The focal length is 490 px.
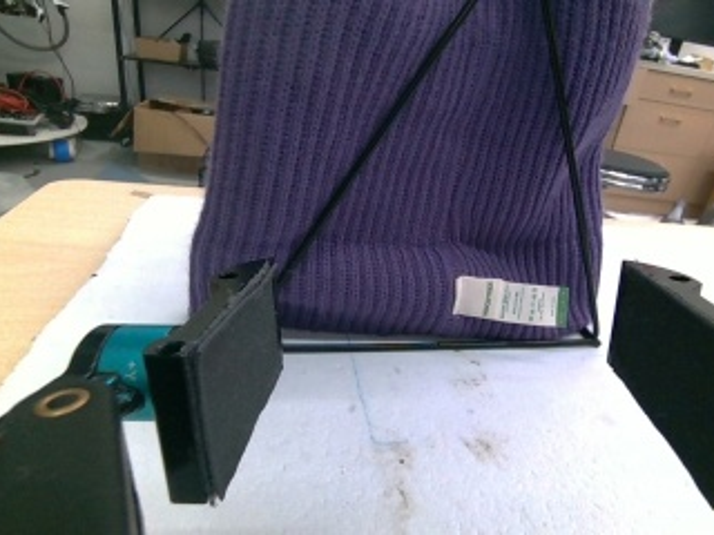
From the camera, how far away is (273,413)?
19.2cm

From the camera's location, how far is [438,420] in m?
0.20

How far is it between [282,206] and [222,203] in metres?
0.02

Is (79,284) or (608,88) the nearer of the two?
(608,88)

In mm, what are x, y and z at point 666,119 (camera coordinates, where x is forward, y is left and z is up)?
(2593, -1758, 845)

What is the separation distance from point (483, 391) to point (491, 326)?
3.9cm

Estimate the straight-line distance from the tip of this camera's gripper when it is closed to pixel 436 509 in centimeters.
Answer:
8.7

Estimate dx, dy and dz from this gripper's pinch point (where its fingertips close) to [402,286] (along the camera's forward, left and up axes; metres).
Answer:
(0.114, -0.002, -0.002)

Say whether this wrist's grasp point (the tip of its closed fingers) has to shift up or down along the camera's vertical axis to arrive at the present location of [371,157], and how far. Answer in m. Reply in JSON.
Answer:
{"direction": "up", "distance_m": 0.053}

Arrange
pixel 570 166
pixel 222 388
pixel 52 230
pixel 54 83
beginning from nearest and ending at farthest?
pixel 222 388 → pixel 570 166 → pixel 52 230 → pixel 54 83

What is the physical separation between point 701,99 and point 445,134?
3.17 meters

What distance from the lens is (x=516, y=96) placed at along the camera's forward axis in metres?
0.20

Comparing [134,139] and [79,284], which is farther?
[134,139]

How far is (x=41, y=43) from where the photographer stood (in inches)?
110.69

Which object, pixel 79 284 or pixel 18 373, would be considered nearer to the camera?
pixel 18 373

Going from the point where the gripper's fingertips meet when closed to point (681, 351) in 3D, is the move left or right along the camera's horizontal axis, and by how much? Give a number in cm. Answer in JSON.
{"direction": "right", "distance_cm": 3.6}

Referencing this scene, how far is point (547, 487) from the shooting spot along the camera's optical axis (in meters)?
0.17

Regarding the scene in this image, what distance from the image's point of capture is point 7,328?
24.3 cm

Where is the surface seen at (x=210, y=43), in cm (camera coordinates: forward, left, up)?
(267.0, 77.7, 120.5)

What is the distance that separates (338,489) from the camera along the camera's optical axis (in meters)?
0.16

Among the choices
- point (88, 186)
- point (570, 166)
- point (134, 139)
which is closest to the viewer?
point (570, 166)

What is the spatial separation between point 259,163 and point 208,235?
3.9 centimetres

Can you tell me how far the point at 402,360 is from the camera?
23.0 cm

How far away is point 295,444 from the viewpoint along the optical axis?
7.04 inches

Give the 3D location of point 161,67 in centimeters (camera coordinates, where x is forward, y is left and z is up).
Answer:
(290.4, 112.2, 115.8)

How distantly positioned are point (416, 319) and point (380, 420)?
0.190 feet

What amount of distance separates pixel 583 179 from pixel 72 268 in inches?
11.55
